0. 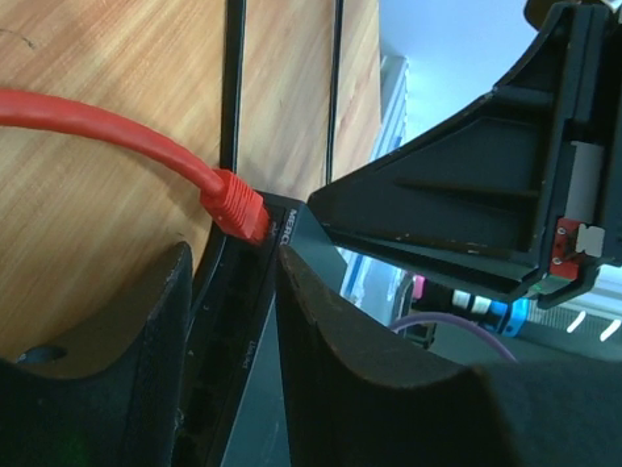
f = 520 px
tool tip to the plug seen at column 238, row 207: 1.5 centimeters
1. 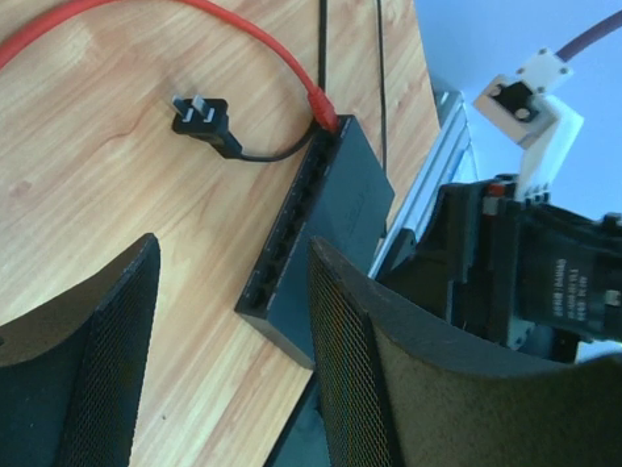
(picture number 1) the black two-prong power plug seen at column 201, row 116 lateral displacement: Left: 1.6 centimeters
